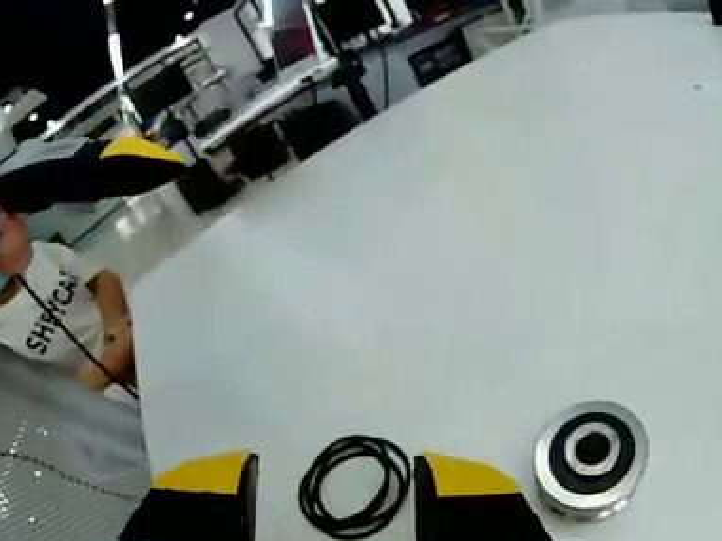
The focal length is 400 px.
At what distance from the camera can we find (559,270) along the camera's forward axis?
20.8cm

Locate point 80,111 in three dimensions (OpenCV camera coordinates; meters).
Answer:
(-3.005, -1.715, 3.335)

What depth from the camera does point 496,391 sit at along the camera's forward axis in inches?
6.67

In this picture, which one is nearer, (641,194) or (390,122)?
(641,194)

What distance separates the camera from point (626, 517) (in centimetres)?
10.0

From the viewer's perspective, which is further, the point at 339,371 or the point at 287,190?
the point at 287,190

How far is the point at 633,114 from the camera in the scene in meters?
0.302

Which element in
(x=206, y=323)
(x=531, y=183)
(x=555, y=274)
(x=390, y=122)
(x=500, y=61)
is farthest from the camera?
(x=500, y=61)

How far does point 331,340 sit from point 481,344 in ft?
0.305

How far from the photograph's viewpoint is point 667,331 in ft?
0.478

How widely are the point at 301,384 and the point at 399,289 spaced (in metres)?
0.086

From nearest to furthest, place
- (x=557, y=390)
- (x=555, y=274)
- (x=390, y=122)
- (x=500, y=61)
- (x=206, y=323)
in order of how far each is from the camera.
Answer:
1. (x=557, y=390)
2. (x=555, y=274)
3. (x=206, y=323)
4. (x=390, y=122)
5. (x=500, y=61)

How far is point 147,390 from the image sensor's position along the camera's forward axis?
0.919ft

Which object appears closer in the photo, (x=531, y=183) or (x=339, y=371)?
(x=339, y=371)

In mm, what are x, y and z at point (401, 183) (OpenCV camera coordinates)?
(40, -84, 383)

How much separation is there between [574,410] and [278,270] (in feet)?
0.885

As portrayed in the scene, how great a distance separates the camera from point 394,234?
1.026 feet

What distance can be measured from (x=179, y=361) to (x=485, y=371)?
0.769 ft

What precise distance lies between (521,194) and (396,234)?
0.102 m

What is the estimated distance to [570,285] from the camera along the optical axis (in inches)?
7.73

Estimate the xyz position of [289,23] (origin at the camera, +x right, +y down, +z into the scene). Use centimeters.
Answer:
(-12.4, -44.7, 62.4)

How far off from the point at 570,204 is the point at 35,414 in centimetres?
38.9

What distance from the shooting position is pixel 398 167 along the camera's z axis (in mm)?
416
